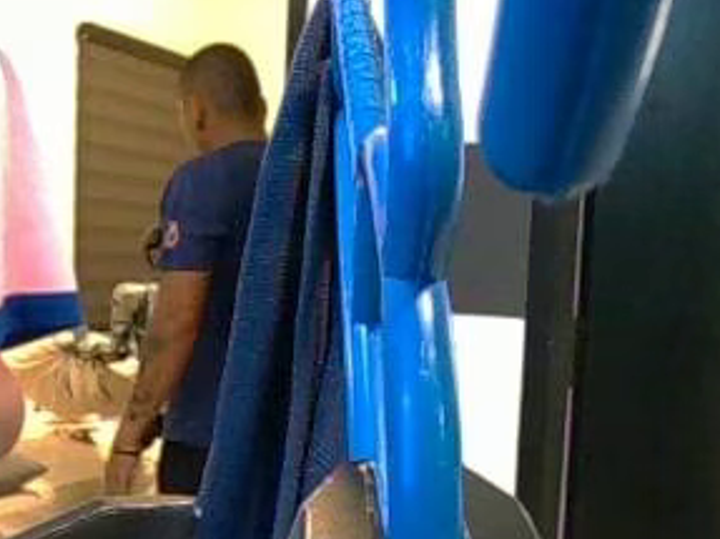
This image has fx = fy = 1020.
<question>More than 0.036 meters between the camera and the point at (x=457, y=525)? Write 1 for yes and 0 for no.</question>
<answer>1</answer>
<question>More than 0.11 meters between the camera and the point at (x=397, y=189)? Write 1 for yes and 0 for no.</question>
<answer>0</answer>
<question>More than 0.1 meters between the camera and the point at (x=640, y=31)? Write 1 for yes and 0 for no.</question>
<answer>0</answer>
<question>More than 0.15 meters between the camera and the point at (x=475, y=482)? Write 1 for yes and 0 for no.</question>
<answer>0</answer>
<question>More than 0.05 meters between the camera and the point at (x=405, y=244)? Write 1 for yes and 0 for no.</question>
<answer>1</answer>
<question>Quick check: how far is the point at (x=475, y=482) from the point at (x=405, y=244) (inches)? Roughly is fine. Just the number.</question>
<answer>1</answer>
